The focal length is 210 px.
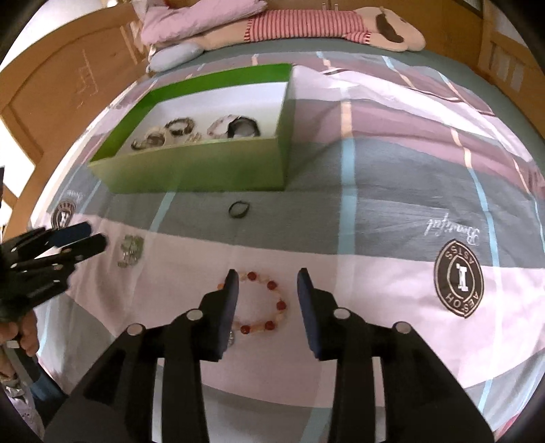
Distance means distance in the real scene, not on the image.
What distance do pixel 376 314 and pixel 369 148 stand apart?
18.9cm

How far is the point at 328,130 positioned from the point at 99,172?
330 millimetres

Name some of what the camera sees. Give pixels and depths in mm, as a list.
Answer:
- bed [375, 266]: 164 mm
- green box [204, 170]: 201 mm

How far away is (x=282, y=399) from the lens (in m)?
0.119

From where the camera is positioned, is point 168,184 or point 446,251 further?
point 168,184

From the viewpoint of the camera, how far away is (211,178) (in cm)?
21.0

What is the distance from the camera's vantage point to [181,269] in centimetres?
19.0

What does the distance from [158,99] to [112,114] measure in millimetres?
393

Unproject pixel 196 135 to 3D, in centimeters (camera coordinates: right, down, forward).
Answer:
(-10.9, -12.9, 28.1)

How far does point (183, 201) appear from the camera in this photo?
233 millimetres

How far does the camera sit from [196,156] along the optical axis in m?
0.183

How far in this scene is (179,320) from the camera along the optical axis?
0.236ft

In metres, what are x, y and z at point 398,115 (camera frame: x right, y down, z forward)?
(0.211, -0.174, 0.261)

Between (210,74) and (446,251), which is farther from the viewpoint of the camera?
(210,74)

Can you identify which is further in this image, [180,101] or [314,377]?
[180,101]

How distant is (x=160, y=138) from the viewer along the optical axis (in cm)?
26.9

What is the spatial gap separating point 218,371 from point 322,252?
137 mm

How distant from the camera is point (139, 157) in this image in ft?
0.620
